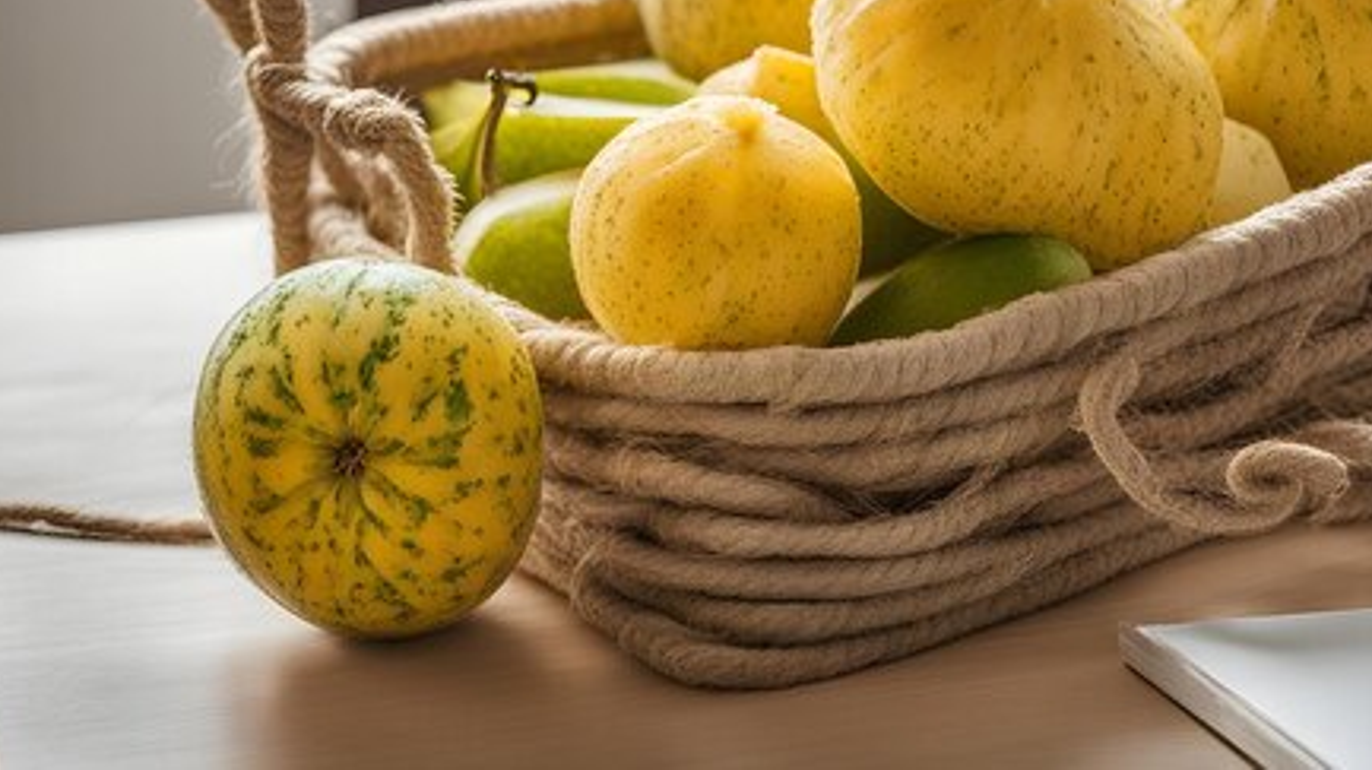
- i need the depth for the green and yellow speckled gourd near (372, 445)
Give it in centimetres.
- 127.3 centimetres or so.
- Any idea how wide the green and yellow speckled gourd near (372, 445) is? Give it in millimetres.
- Maybe 96 millimetres.
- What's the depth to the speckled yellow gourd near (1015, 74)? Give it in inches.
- Maybe 51.7 inches.
